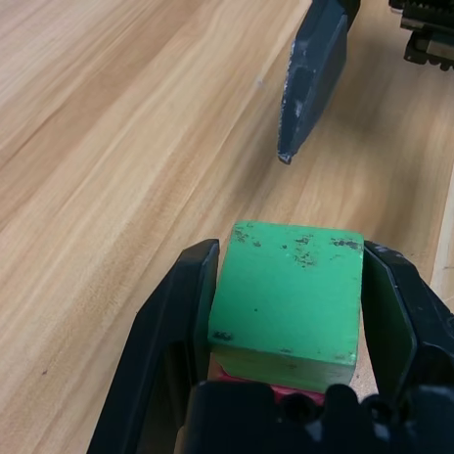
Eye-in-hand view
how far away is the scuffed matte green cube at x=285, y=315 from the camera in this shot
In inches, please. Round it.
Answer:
4 in
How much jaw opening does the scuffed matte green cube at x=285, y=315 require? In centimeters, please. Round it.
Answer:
4 cm
